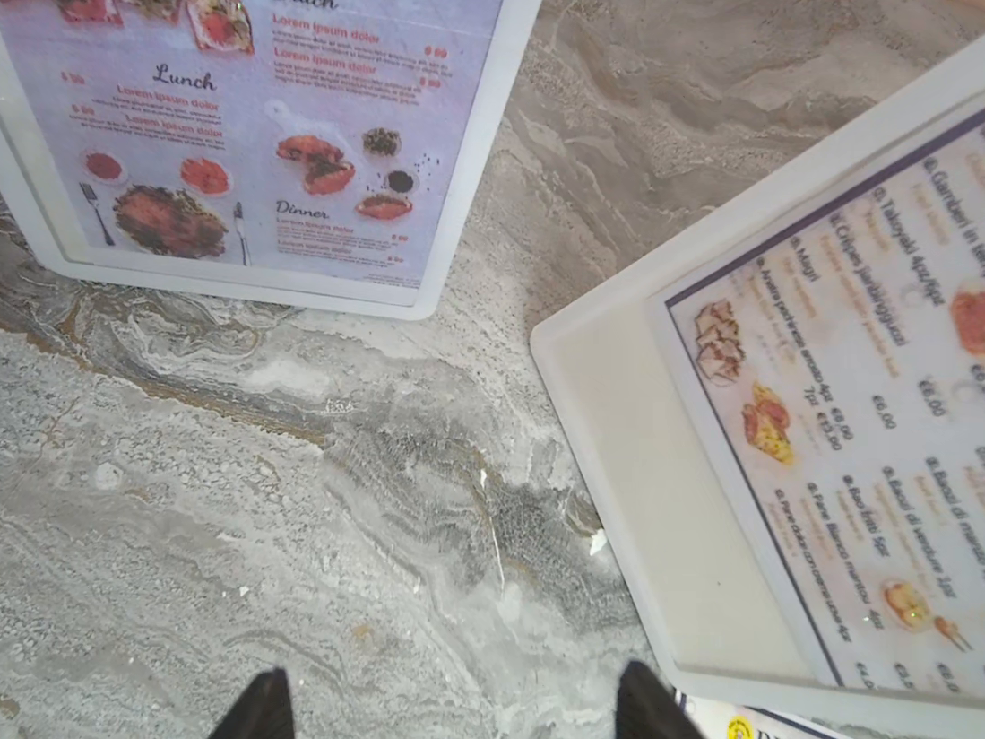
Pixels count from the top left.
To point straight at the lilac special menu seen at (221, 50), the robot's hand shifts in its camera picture up.
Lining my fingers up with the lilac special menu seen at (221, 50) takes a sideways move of 6.5 centimetres to the left.
